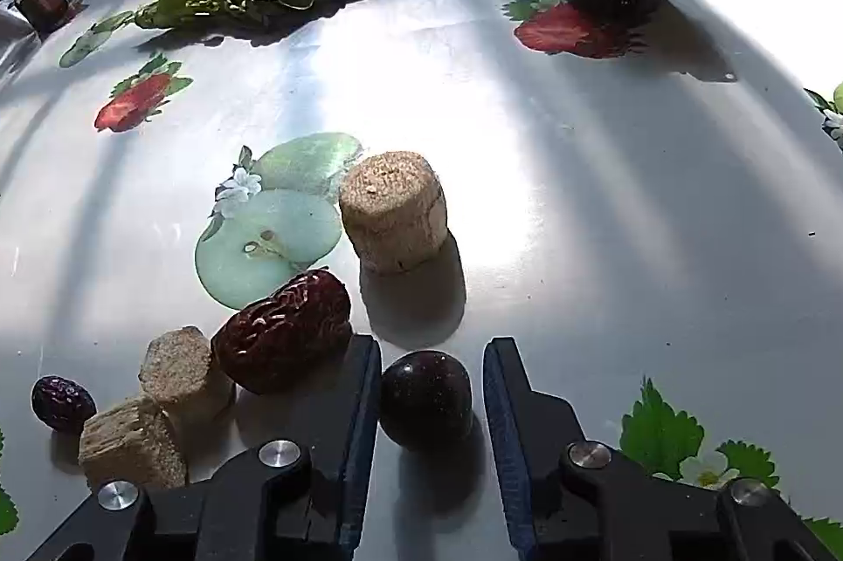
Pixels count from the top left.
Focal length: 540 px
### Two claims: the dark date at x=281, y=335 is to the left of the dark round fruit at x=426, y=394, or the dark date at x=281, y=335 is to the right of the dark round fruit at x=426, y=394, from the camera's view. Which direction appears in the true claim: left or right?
Left

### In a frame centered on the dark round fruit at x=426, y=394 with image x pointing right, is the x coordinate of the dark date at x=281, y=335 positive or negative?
Negative

